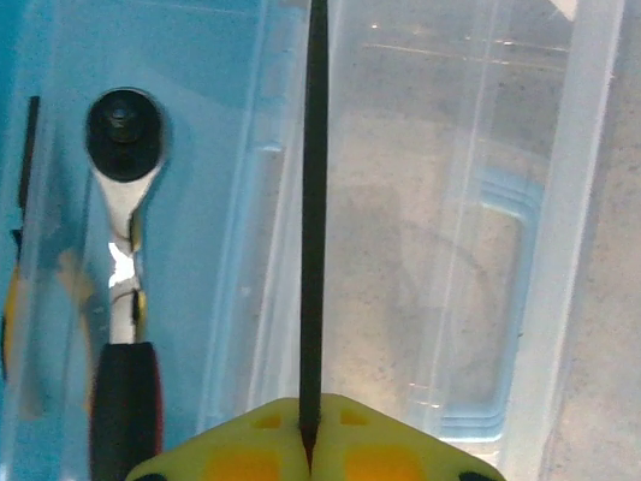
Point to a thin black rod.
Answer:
(312,195)

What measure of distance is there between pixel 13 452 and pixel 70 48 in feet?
0.702

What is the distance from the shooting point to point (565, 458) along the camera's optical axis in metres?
0.227

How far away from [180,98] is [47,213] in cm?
9.2

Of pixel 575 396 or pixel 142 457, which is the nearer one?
pixel 142 457

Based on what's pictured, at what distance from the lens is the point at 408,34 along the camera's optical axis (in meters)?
0.228

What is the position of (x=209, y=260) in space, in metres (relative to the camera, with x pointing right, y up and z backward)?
(-0.056, -0.010, -0.234)

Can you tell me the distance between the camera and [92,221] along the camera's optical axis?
0.774ft

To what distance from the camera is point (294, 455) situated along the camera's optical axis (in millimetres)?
68

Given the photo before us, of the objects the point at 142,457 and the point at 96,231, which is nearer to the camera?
the point at 142,457

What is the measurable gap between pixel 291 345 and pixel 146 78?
152 mm

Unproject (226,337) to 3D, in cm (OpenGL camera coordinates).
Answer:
(-4.7, -4.9, -23.5)

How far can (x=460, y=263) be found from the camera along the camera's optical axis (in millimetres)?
229

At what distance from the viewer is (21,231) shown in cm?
23.3

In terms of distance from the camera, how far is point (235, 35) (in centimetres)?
23.0

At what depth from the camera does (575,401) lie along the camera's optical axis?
0.227m

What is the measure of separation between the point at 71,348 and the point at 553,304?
24.2 centimetres
